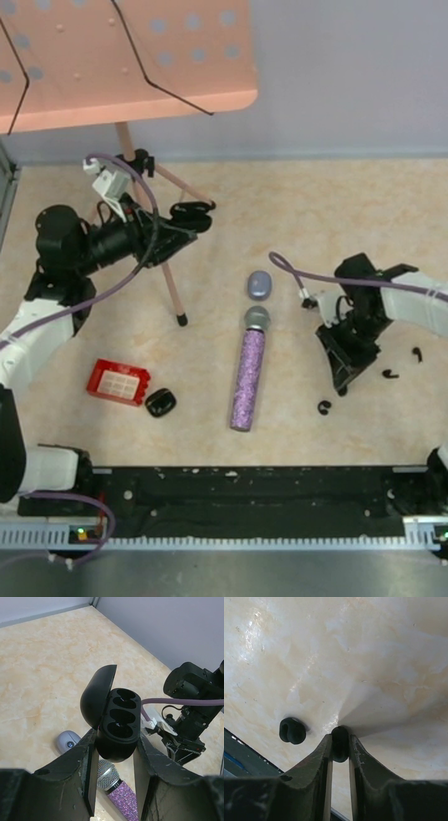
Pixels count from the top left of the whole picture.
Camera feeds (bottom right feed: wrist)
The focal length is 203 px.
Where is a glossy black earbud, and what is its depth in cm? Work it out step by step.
Location: (339, 739)
Edge pixels: (339, 726), (341, 762)
Apparent size = √((341 − 339)² + (762 − 726)²) = 36 px
Real size ≈ 2.8 cm
Distance = focal length × real size / apparent size = 203 × 2.8 / 36 = 15.8 cm
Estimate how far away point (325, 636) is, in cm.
10.8
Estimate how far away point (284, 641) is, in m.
0.121
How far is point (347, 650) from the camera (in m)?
0.108
